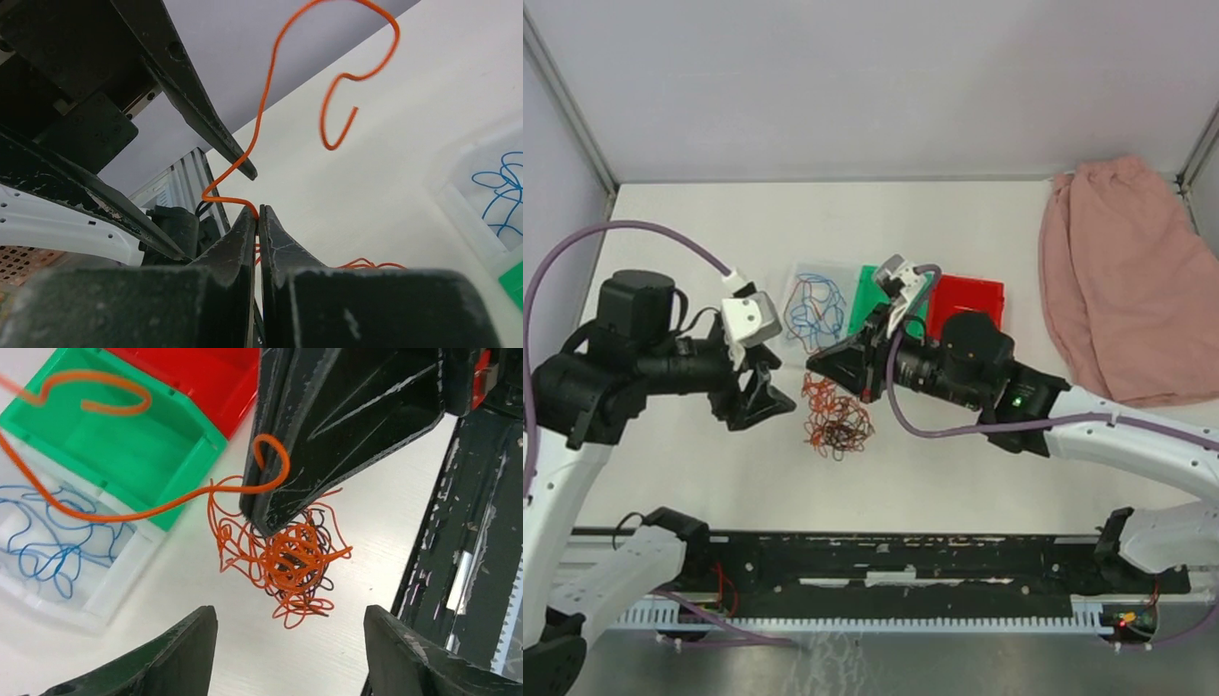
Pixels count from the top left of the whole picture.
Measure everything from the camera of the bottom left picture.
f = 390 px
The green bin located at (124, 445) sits 44 centimeters from the camera.
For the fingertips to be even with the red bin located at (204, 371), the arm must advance 40 centimeters.
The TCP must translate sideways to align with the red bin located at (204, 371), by 11 centimeters left.
